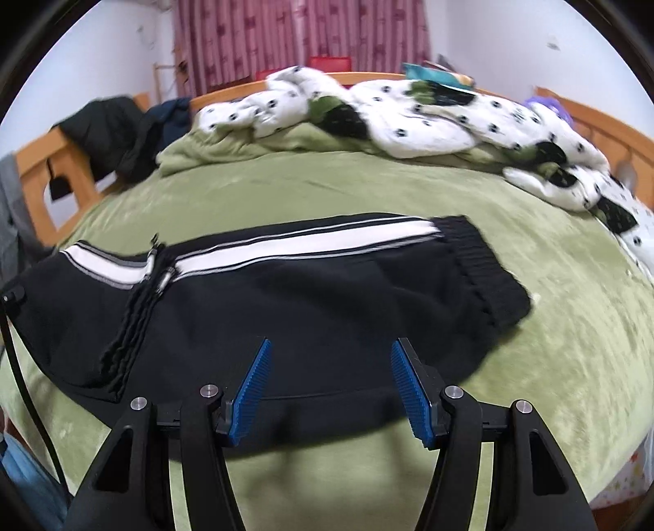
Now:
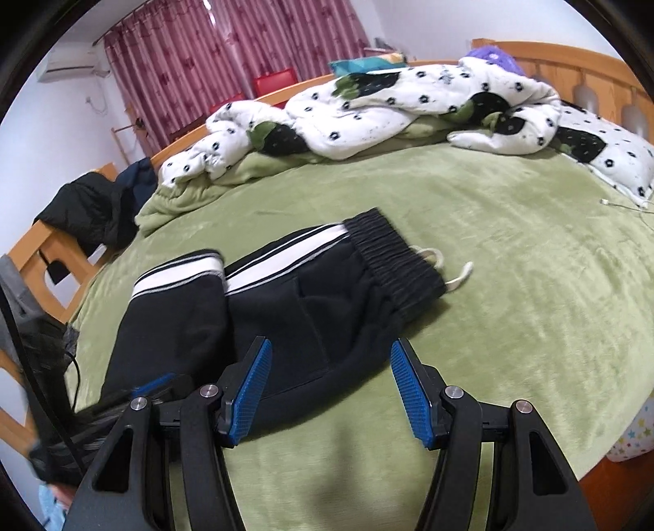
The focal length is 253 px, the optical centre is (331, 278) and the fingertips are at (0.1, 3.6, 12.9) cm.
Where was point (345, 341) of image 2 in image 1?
[437, 345]
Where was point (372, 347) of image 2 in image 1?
[464, 357]
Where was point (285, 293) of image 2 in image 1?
[361, 275]
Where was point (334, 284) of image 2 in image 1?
[423, 281]
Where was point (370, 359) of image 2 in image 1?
[461, 369]
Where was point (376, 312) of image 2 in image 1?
[473, 321]
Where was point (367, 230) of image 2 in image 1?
[462, 235]
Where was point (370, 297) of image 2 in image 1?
[469, 305]
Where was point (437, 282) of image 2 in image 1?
[527, 305]
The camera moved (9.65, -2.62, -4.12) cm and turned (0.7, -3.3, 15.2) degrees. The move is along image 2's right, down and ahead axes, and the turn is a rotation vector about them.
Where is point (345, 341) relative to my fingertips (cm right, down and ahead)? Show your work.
Match in image 1: (437, 345)
Lens distortion: too large to triangulate
Depth ≈ 22.3 cm
Right of the camera ≈ 1.2 cm
Down from the camera ≈ 5.7 cm
Offset = (right, down, depth) - fingertips = (1.2, 5.7, 22.3) - (0.1, 3.6, 12.9) = (1.1, 2.1, 9.4) cm
Between the fingers? no
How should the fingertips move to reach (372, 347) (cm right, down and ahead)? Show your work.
Match in image 1: (464, 357)
Lens distortion: too large to triangulate
Depth ≈ 21.3 cm
Right of the camera ≈ 3.6 cm
Down from the camera ≈ 6.1 cm
Offset = (right, down, depth) - fingertips = (3.6, 6.1, 21.3) - (0.1, 3.6, 12.9) = (3.5, 2.5, 8.4) cm
Between the fingers? no
